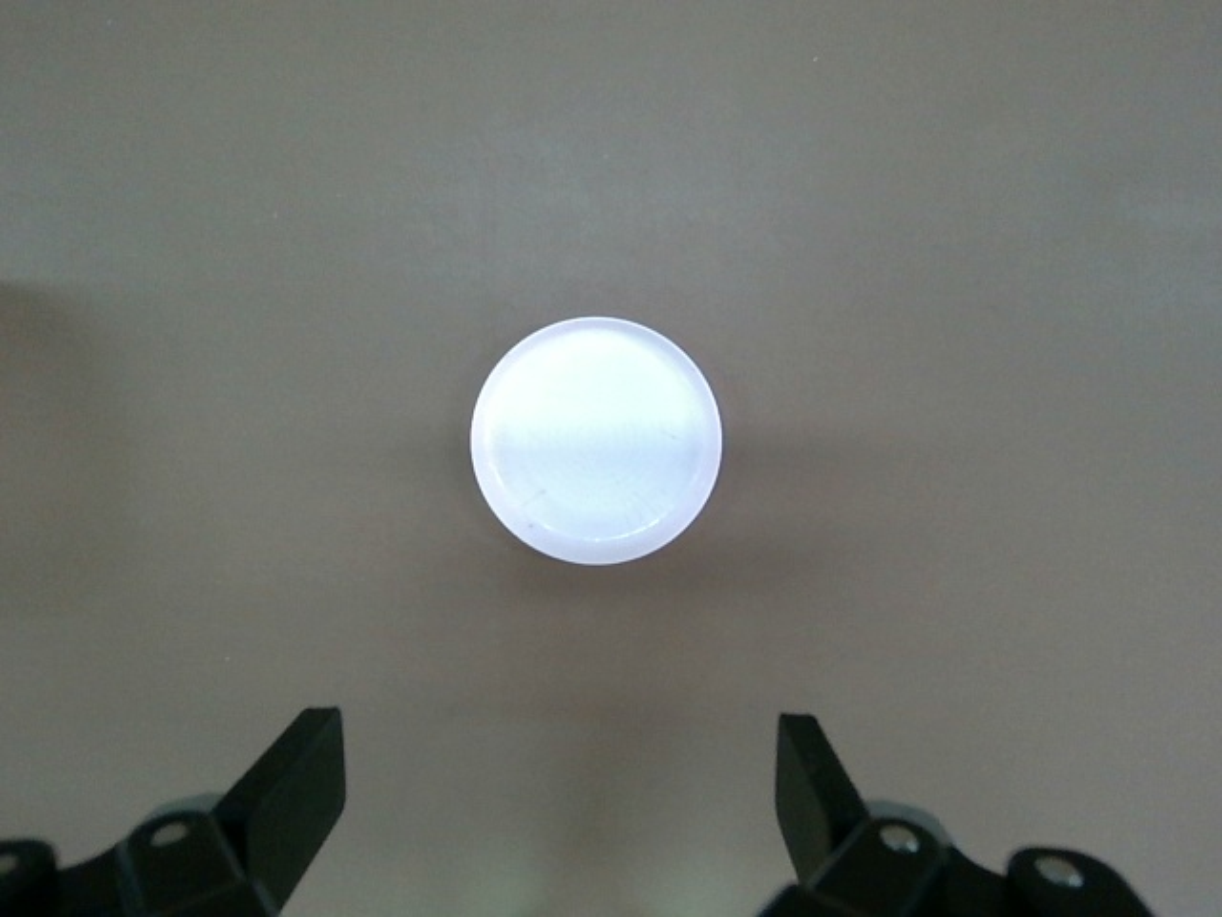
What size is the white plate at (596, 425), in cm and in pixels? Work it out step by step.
Physical span ≈ 18.3 cm
Opposite edges: (472, 441), (720, 441)
Apparent span = 720 − 472 = 248 px
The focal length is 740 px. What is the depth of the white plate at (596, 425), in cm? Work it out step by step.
Depth = focal length × physical span ÷ apparent span = 740 × 18.3 ÷ 248 = 54.6 cm
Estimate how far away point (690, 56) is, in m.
0.51
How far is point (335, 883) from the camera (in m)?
0.63
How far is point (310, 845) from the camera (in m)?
0.13
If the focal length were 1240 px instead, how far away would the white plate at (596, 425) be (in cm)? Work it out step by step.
Depth = focal length × physical span ÷ apparent span = 1240 × 18.3 ÷ 248 = 91.5 cm
